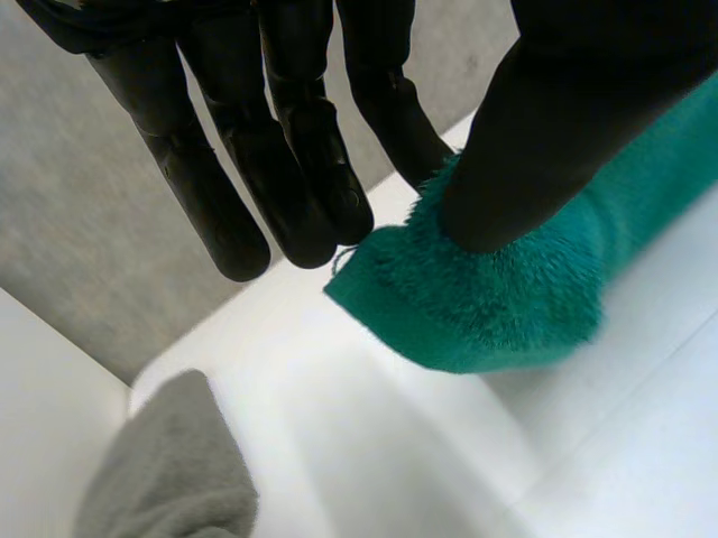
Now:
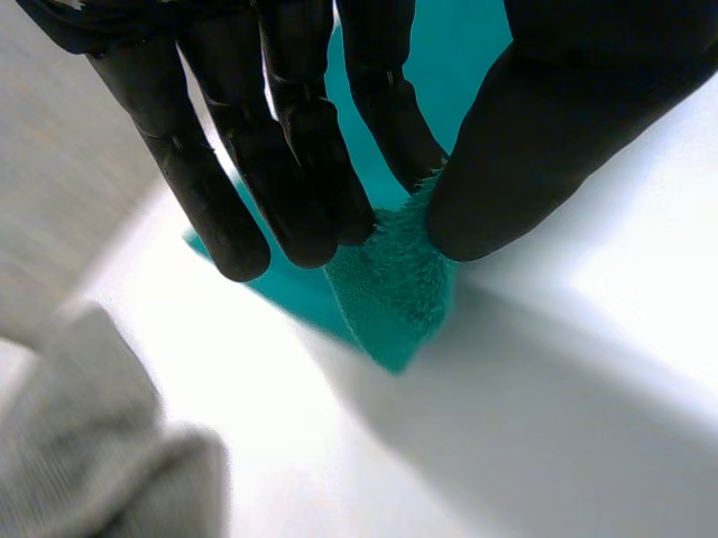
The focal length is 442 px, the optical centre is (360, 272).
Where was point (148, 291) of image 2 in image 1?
[253, 381]
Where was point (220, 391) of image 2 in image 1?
[320, 520]
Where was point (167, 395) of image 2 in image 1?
[266, 500]
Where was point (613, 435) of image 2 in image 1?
out of view
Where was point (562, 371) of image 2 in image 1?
out of view
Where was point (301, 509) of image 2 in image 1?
out of view
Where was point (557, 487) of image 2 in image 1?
out of view
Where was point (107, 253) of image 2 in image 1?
[211, 317]
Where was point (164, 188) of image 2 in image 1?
[276, 276]
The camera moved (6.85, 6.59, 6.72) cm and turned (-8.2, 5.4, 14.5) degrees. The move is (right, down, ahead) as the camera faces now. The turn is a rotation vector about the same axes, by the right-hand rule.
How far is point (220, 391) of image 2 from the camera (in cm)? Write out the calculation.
Match in image 1: (320, 520)
Lens distortion: small
Without the rotation = (320, 520) rotated by (8.2, -5.4, -14.5) degrees = (334, 451)
Disparity in x = 334 - 220 = 114 px
Pixels from centre = 334 - 360 = -26 px
Depth = (focal length * move right - pixels from centre * move ahead) / disparity = (442 * 6.85 - (-26) * 6.72) / 114 = (3027.7 - (-174.72)) / 114 = 3202.42 / 114 = 28.1 cm
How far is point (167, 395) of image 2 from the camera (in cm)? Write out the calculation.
Match in image 1: (266, 500)
Lens distortion: small
Without the rotation = (266, 500) rotated by (8.2, -5.4, -14.5) degrees = (280, 449)
Disparity in x = 280 - 167 = 113 px
Pixels from centre = 280 - 360 = -80 px
Depth = (focal length * move right - pixels from centre * move ahead) / disparity = (442 * 6.85 - (-80) * 6.72) / 113 = (3027.7 - (-537.6)) / 113 = 3565.3 / 113 = 31.6 cm
